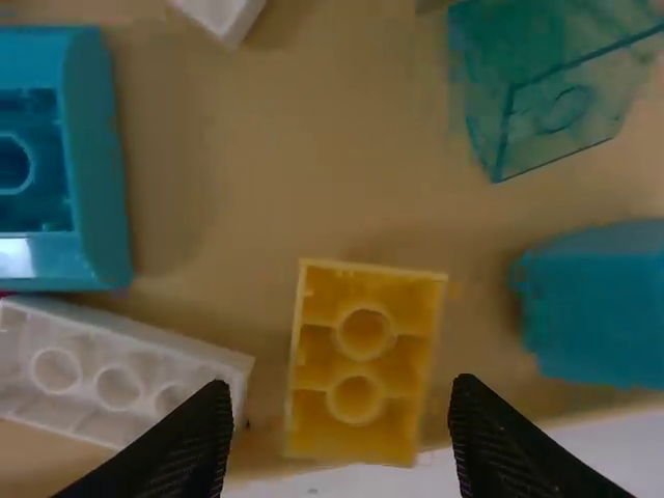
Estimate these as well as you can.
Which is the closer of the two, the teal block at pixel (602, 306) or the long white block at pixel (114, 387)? The teal block
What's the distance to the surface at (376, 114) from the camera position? Around 106 mm
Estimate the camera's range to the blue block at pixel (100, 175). Around 95 mm
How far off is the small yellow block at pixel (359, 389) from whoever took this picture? Around 89 mm
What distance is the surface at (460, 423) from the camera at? Around 89 mm
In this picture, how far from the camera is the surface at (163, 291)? Around 114 mm
